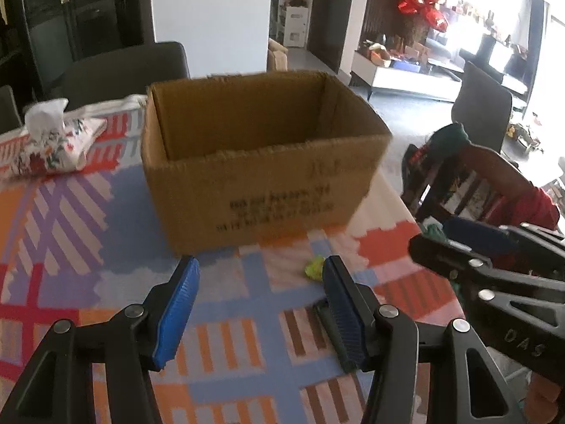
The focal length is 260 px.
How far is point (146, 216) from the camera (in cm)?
33.0
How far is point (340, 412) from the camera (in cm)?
18.1
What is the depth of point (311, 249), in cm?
31.1
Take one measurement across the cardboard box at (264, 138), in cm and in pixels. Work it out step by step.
True size: about 19.7 cm
Opposite edges: (254, 74), (280, 236)
Apparent size = sqrt((280 - 254)^2 + (236 - 74)^2) = 164 px
